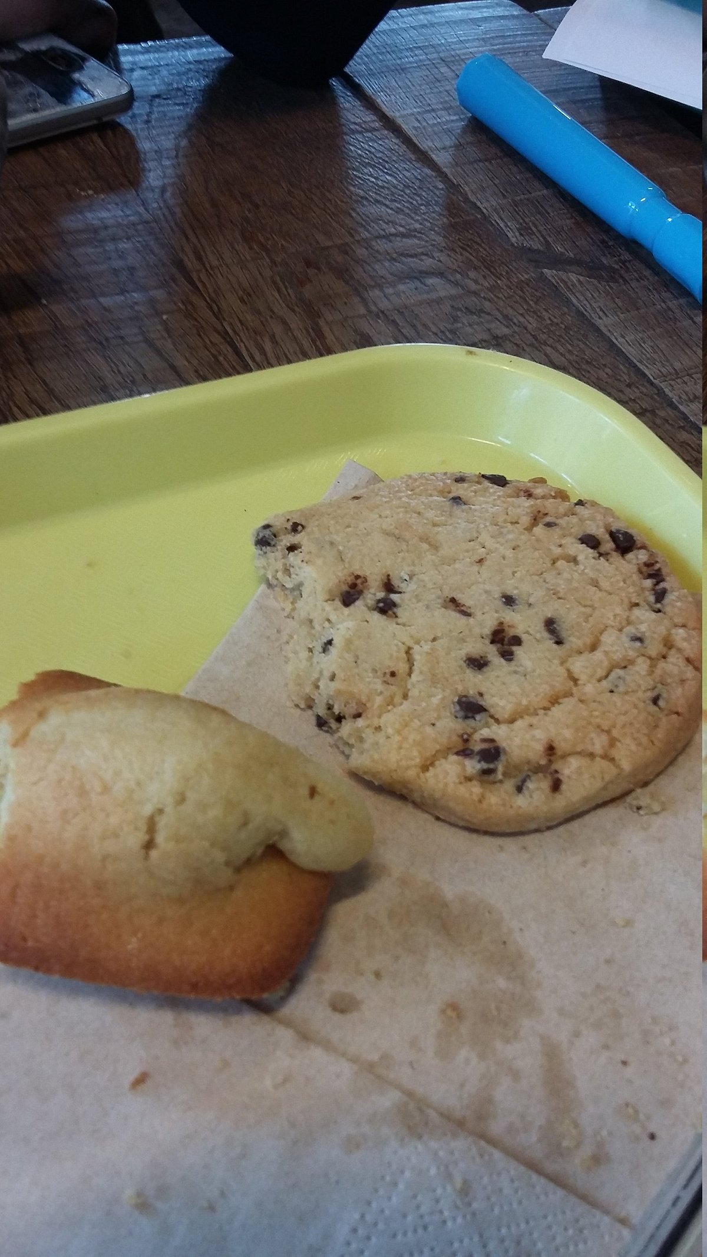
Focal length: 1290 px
Measured from the camera, the chocolate chip cookie is 25.3 cm away.
The width across the chocolate chip cookie works out to 9.2 cm.
